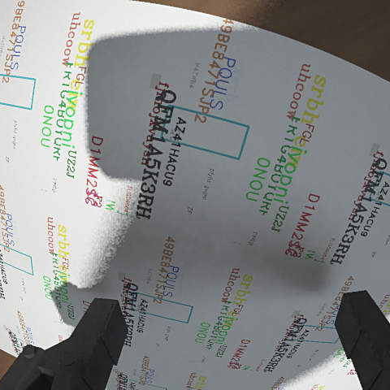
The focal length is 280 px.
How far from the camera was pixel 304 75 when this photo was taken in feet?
0.251

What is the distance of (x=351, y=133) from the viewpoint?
8.1 centimetres

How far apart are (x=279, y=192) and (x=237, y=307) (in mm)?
53

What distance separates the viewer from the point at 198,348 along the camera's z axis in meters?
0.123

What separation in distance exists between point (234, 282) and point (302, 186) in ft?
0.149

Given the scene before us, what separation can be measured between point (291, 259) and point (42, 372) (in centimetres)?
9.6

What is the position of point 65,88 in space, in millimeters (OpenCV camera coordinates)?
(-44, -35, 84)

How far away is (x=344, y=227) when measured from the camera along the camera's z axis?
0.307 ft

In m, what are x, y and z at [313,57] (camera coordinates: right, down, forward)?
(0.035, -0.042, 0.074)

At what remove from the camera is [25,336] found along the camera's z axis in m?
0.138

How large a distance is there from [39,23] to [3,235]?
9.1cm

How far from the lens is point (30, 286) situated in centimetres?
12.0

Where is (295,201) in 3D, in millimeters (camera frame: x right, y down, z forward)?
(34, 2, 92)

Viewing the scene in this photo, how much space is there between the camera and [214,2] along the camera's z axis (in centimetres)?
7.1

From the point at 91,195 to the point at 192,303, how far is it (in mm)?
59

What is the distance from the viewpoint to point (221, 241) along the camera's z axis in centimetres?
10.0

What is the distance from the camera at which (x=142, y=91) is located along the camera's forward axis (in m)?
0.083
